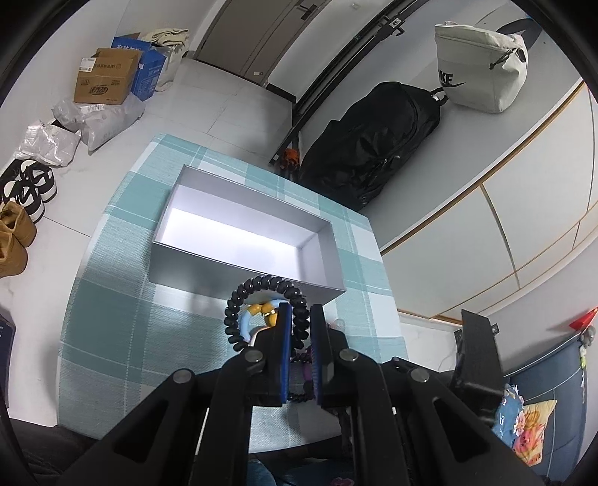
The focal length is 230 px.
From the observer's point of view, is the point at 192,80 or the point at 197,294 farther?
the point at 192,80

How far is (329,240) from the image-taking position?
0.876 feet

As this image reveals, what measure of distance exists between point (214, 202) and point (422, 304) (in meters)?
0.97

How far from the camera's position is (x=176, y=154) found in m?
0.27

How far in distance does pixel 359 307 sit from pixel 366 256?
0.12m

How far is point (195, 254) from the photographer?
151mm

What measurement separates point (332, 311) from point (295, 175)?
0.95 metres

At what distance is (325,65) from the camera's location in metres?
1.73

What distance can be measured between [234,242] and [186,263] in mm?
100

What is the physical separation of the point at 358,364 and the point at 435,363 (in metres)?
1.54

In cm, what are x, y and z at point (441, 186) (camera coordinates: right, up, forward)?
(32.1, 15.3, 43.0)

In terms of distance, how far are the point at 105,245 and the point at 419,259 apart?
0.69m

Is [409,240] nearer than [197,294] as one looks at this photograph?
No

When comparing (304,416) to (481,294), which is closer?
(304,416)

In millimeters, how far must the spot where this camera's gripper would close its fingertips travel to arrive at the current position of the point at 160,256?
108

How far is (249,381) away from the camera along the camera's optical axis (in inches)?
2.61

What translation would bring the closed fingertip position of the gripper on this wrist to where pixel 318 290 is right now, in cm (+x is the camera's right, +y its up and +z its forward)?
(1.9, 0.1, 8.3)

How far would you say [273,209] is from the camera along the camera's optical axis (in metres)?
0.25

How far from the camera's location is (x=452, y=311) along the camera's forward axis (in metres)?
1.07

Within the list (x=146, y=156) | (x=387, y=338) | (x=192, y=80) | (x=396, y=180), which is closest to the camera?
(x=146, y=156)

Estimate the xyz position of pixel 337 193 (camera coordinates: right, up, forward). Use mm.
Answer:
(101, 160, 579)

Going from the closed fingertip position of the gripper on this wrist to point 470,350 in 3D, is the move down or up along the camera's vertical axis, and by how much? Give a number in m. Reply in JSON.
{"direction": "down", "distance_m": 0.030}

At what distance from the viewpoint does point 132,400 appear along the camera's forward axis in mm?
113

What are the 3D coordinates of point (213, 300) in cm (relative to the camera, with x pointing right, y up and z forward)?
(-8.1, -4.3, 20.5)

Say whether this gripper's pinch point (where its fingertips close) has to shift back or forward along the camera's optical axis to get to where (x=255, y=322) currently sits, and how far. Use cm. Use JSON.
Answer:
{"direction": "forward", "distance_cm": 8.9}

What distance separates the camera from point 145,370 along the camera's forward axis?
134mm

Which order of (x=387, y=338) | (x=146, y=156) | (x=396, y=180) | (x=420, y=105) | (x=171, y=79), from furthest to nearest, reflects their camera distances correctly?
(x=171, y=79) > (x=396, y=180) > (x=420, y=105) > (x=387, y=338) > (x=146, y=156)
